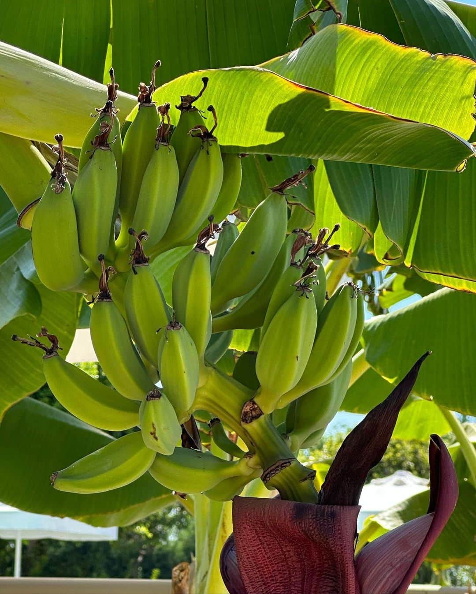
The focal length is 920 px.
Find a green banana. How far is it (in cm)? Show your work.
Location: (136, 156)
Endpoints: (120, 270), (158, 60)
Span in the image = √((158 - 120)² + (270 - 60)²) = 213 px
True span ≈ 17.4 cm
Depth = focal length · true span / span in the image = 920 · 17.4 / 213 = 75.2 cm
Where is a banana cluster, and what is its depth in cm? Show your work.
Location: (197, 314)
Endpoints: (111, 70), (241, 489)
Span in the image = √((241 - 111)² + (489 - 70)²) = 439 px
True span ≈ 34.4 cm
Depth = focal length · true span / span in the image = 920 · 34.4 / 439 = 72.1 cm
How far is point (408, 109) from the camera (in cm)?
79.3
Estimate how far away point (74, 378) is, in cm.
72.1
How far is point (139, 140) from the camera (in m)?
0.747
